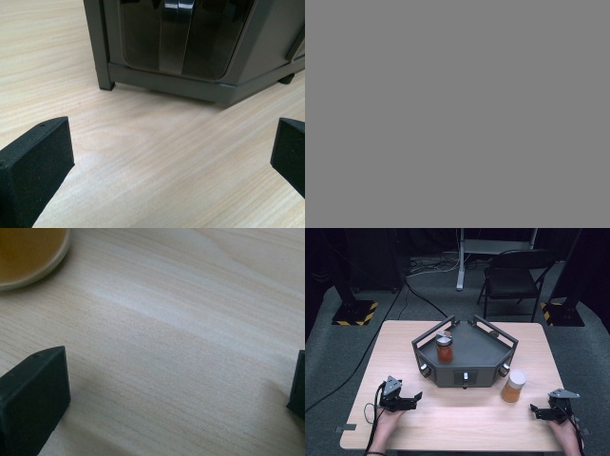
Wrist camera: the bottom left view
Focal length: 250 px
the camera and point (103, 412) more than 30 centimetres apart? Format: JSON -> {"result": false}
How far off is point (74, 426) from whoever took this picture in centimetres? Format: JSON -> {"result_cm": 12.8}
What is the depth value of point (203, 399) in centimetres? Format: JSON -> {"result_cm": 13.3}
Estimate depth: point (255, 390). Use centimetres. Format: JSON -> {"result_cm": 13.4}
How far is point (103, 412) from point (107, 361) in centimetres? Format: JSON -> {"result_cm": 2.9}
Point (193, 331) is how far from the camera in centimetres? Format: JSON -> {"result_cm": 15.3}
